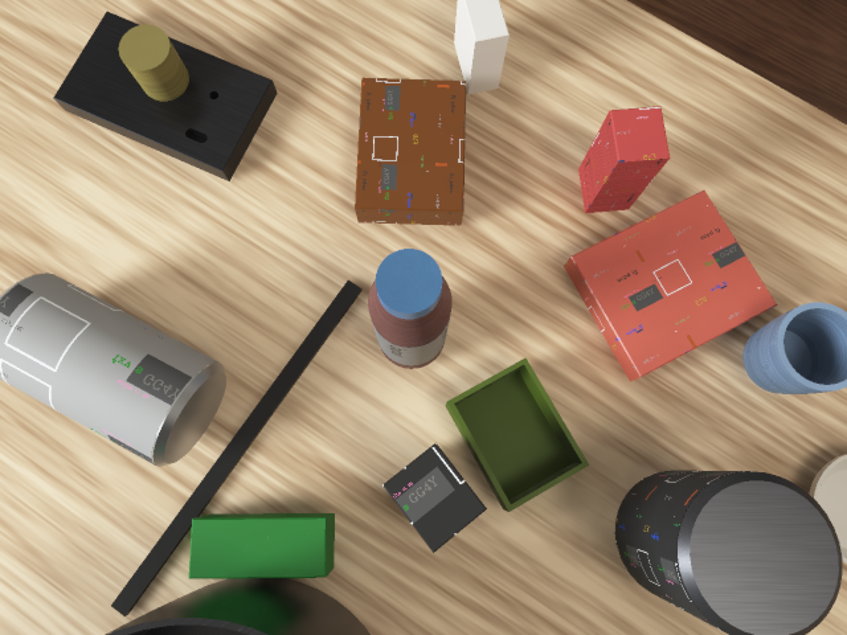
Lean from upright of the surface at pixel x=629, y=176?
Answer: 0°
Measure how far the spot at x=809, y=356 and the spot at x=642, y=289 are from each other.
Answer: 114 millimetres
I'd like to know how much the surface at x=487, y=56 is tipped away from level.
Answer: 90°
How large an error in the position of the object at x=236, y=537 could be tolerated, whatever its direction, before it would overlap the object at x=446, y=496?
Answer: 38 millimetres
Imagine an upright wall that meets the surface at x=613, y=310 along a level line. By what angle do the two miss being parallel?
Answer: 89°
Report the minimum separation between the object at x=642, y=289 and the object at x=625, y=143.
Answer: 14 millimetres
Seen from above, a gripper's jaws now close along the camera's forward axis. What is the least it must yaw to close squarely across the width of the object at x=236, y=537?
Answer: 0°
